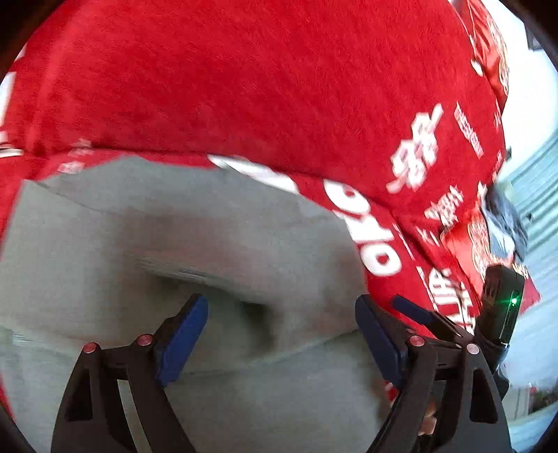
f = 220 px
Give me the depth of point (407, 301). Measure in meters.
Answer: 0.235
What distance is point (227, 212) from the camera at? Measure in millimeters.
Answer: 241
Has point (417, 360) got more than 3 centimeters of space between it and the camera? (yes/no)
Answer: Yes.
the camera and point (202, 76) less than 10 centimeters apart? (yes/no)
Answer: No.
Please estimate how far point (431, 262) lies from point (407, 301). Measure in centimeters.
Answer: 37.2
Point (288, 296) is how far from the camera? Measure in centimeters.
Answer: 20.4
